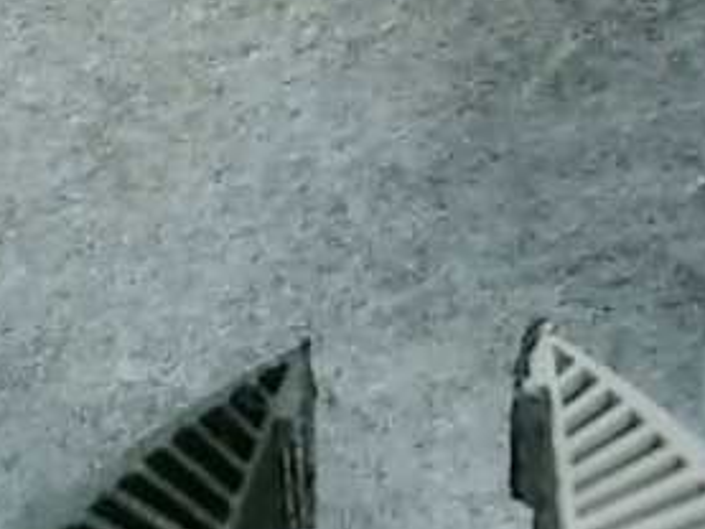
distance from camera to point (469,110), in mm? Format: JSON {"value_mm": 248}
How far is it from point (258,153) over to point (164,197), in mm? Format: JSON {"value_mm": 23}
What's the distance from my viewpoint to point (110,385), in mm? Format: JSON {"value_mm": 236}
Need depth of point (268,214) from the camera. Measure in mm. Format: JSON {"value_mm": 248}
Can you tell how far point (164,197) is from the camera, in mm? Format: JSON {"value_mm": 261}
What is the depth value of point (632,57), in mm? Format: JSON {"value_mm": 244}
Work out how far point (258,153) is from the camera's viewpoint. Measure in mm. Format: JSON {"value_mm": 260}
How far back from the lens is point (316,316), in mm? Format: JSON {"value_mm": 230}
